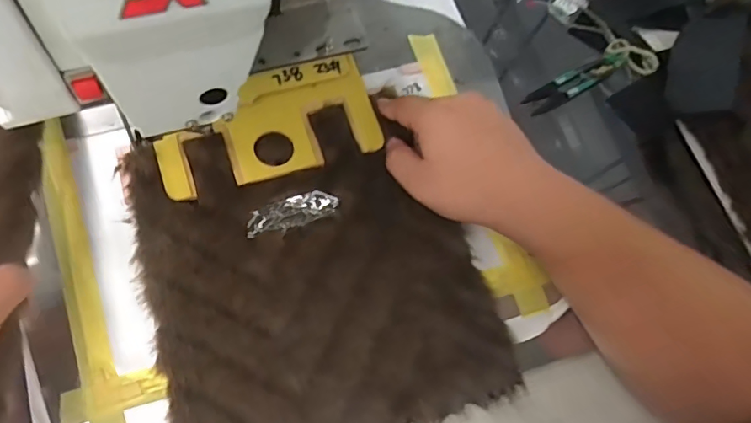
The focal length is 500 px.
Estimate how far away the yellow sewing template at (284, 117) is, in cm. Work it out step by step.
Opposite edges: (156, 155), (369, 97)
Real span ≈ 18.2 cm
Span in pixels = √((369 - 156)² + (155 - 97)²) = 221 px
Distance from the camera = focal length · real span / span in pixels = 500 · 18.2 / 221 = 41.2 cm
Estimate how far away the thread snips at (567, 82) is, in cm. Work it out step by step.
Opposite edges: (531, 112), (624, 61)
Real span ≈ 9.9 cm
Span in pixels = √((624 - 531)² + (112 - 61)²) = 106 px
Distance from the camera = focal length · real span / span in pixels = 500 · 9.9 / 106 = 46.7 cm
